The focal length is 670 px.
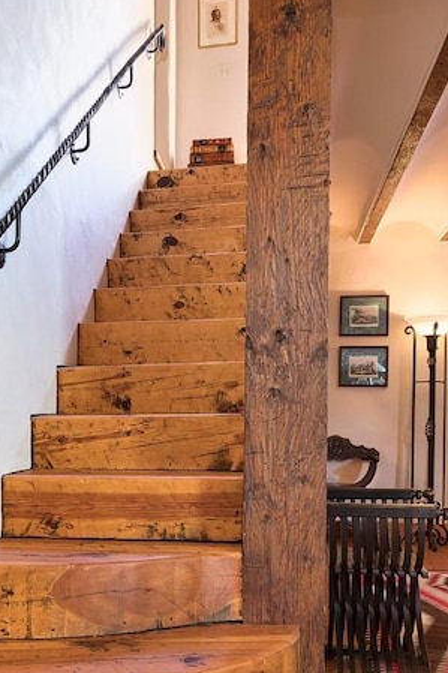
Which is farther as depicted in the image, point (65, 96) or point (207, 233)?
point (207, 233)

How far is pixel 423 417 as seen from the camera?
492cm

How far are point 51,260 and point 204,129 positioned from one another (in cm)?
375

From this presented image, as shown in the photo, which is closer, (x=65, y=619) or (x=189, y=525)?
(x=65, y=619)

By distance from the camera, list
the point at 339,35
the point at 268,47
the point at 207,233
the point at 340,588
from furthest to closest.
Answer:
the point at 207,233, the point at 339,35, the point at 340,588, the point at 268,47

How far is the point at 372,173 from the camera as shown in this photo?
4.08 m

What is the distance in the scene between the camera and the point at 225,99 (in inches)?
237

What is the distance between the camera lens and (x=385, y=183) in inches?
164

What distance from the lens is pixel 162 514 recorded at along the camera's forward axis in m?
1.80

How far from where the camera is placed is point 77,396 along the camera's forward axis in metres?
2.51

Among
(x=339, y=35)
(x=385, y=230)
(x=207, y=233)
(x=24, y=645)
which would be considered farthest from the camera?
(x=385, y=230)

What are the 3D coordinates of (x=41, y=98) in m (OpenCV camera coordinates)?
(-0.65, -0.82, 2.56)

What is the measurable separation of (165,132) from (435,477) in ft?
10.7

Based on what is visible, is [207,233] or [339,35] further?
[207,233]

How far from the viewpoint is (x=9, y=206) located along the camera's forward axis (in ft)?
7.18

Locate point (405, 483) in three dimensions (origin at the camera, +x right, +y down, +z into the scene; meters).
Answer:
(1.34, 1.10, 4.86)

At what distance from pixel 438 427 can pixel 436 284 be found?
3.51 ft

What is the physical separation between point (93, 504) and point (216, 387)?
688 millimetres

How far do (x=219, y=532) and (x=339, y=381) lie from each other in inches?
135

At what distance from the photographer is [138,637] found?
150cm

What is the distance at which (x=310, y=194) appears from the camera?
1681 mm

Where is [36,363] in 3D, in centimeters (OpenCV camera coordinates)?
(-64, 10, 234)

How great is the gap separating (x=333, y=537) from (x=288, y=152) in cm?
122
